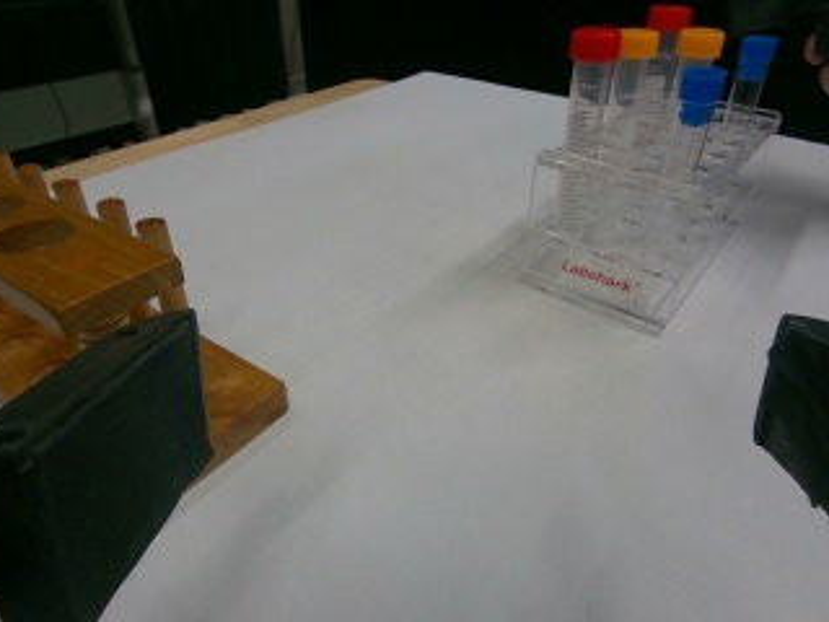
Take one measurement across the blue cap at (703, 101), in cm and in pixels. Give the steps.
Physical size ≈ 2.1 cm
Edges: (703, 68), (703, 123)
Size in the image = 123 - 68 = 55 px
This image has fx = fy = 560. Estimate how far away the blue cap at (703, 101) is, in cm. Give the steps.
Distance = focal length * physical size / size in the image = 560 * 2.1 / 55 = 21.4 cm
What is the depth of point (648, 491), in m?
0.199
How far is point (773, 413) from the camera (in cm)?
8.5
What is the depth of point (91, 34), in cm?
179.9
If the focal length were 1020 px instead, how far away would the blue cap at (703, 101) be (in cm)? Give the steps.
Distance = focal length * physical size / size in the image = 1020 * 2.1 / 55 = 38.9 cm
